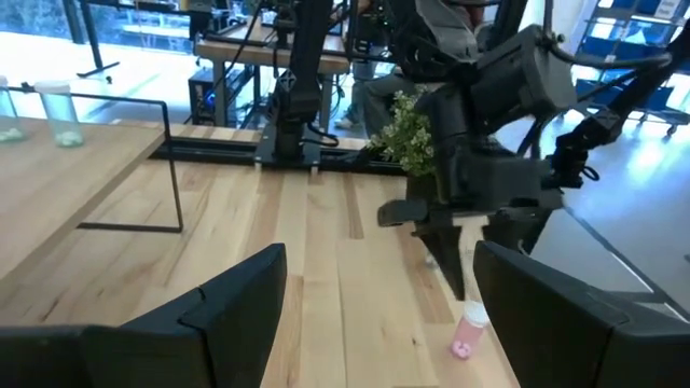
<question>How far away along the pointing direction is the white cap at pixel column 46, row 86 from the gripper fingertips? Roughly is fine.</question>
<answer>24 centimeters</answer>
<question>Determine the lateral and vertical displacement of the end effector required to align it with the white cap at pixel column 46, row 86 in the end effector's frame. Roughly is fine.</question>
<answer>left by 29 centimeters / up by 4 centimeters</answer>
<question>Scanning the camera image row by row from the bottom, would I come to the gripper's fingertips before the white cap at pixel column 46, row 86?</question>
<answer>yes</answer>
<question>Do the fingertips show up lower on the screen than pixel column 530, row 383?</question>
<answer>no</answer>
